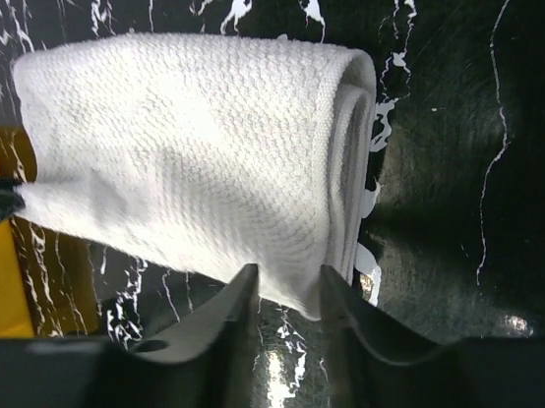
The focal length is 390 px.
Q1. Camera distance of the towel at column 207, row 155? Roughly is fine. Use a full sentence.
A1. As far as I can tell, the towel at column 207, row 155 is 184 mm from the camera.

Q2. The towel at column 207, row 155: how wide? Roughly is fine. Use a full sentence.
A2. The span of the towel at column 207, row 155 from edge to edge is 116 mm.

